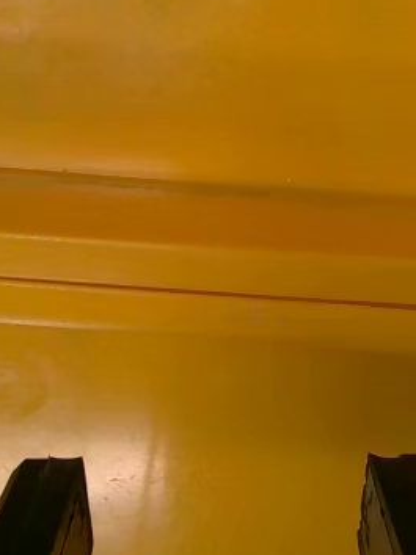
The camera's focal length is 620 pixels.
How far is the bin wall @ (x=247, y=248) from where the picture was taken (inches)?
=> Around 7.6 inches.
Tell me if pixel (x=162, y=408) is farther away than pixel (x=127, y=8).
=> Yes.
If you measured from the camera, how much farther would pixel (x=94, y=63) be than pixel (x=372, y=323) (inches)?
=> Around 1.2 inches.
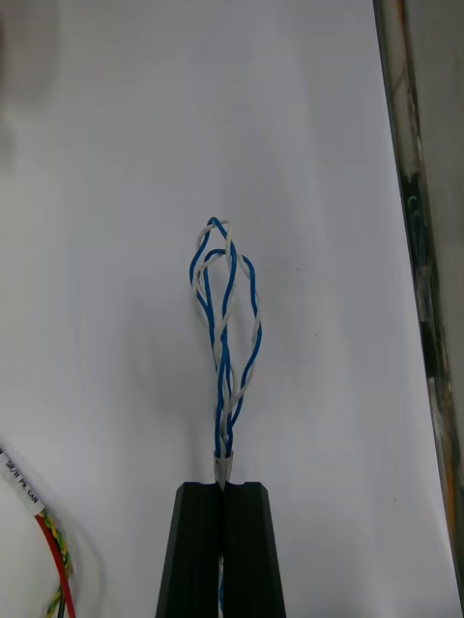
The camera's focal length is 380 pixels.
How far is pixel (x=43, y=464) from where the picture was taken (inches)?
=> Around 5.2 inches.
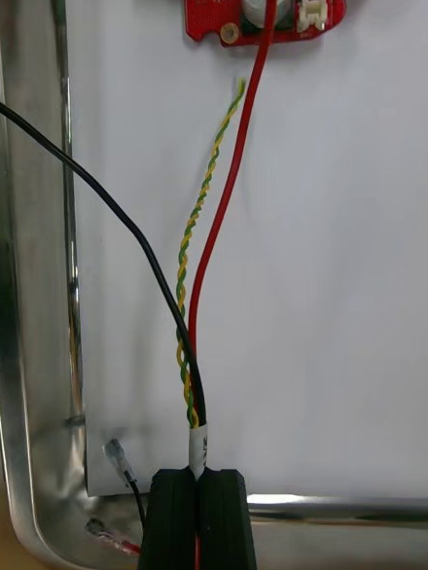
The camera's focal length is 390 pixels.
How far is the board @ (x=261, y=8) from where the picture was taken (inches)?
=> Around 4.5 inches.
